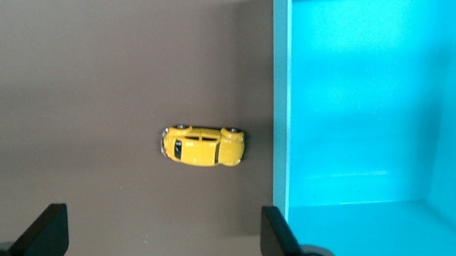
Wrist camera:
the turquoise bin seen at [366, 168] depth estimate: 453 millimeters
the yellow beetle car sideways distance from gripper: right by 12 millimeters
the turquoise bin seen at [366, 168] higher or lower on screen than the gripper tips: higher
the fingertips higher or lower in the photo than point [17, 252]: higher
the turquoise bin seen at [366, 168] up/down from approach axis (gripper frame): down by 78 millimeters
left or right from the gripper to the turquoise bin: right
